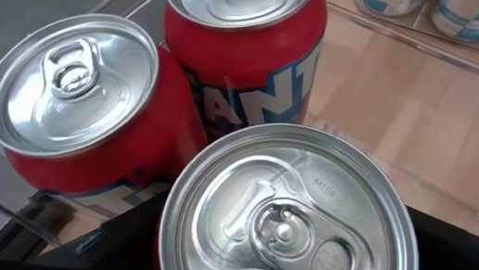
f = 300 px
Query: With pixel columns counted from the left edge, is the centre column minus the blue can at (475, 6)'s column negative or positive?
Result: negative
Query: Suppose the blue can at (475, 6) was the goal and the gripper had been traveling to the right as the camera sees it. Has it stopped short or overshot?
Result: stopped short
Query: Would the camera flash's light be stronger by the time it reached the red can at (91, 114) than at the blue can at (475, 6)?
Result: yes
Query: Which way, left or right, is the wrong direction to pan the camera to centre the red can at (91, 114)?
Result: right
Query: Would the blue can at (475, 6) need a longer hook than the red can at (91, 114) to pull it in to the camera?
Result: yes
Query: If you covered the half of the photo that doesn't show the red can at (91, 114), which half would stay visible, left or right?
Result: left
